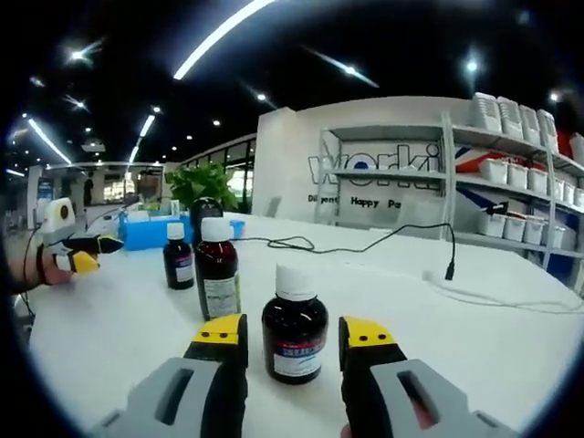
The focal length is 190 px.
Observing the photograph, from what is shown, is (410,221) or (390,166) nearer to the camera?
(410,221)

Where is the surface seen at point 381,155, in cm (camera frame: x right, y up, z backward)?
(112.5, 95.6, -235.6)

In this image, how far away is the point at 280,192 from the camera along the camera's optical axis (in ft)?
10.443

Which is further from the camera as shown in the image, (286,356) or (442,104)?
(442,104)

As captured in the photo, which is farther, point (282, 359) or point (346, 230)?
point (346, 230)

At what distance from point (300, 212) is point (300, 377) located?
309.1cm

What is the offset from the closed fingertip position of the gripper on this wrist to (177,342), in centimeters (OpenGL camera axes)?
(-13.2, -6.1, -0.9)

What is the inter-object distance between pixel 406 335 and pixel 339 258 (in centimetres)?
29.9

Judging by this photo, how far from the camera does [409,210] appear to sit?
1.538 metres

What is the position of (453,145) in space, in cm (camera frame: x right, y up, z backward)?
(151.1, 78.8, -133.4)

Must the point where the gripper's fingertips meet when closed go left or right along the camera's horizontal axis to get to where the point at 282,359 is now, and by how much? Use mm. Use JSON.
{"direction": "left", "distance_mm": 23}

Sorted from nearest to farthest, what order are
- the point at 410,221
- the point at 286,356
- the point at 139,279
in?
the point at 286,356, the point at 139,279, the point at 410,221

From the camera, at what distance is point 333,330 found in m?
0.189

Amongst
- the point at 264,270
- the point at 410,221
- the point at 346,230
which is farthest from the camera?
the point at 410,221

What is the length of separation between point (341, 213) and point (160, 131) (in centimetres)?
509.8

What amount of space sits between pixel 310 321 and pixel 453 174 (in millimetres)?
2021

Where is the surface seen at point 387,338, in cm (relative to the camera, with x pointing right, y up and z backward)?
(4.1, -5.3, -7.3)

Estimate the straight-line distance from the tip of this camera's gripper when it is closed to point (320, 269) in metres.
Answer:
0.263

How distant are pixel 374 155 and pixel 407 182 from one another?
23.20 inches

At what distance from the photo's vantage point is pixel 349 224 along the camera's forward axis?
2.622 m

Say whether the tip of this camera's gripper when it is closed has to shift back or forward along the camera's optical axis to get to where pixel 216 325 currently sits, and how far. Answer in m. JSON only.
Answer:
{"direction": "back", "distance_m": 0.045}

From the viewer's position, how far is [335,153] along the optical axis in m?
2.697

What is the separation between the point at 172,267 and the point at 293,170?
312.2 centimetres

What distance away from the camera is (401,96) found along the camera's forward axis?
203.4 centimetres

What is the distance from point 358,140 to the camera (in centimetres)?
247.9

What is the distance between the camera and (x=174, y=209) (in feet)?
1.691

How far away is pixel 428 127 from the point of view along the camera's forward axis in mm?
1545
